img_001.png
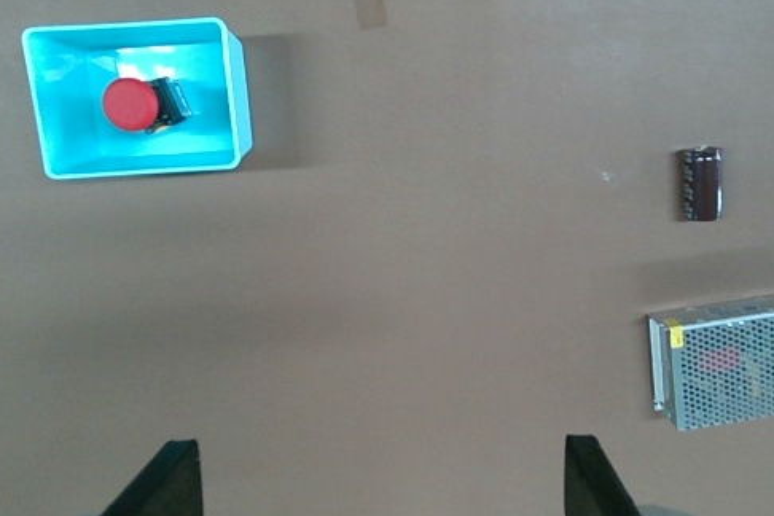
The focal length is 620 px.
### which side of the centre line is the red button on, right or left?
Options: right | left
left

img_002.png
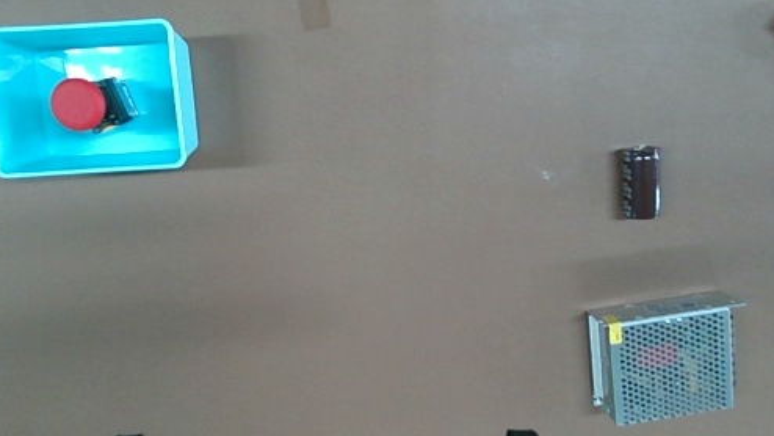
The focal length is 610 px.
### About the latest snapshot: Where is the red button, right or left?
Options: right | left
left

